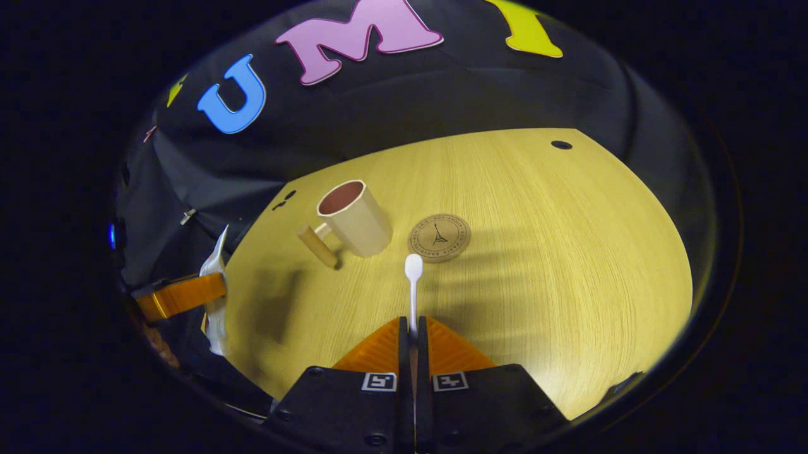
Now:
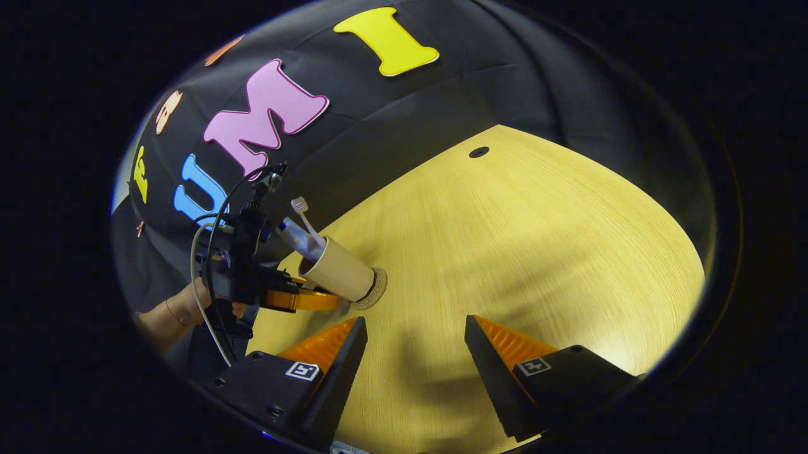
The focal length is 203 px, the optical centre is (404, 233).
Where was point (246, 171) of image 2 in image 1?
[306, 75]
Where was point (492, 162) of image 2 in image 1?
[575, 158]
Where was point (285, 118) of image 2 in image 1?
[386, 38]
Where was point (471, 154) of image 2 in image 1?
[553, 142]
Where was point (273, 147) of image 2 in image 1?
[354, 59]
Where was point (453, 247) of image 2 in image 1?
[551, 217]
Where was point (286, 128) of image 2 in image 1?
[381, 46]
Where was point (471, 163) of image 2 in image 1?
[556, 151]
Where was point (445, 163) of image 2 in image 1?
[528, 140]
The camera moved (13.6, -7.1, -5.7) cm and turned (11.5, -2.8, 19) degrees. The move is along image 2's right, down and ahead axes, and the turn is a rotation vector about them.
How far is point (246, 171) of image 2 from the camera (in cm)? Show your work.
In image 1: (306, 75)
Lens distortion: too large to triangulate
Estimated depth ≈ 47.6 cm
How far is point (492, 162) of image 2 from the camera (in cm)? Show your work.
In image 1: (575, 158)
Lens distortion: too large to triangulate
Estimated depth ≈ 37.5 cm
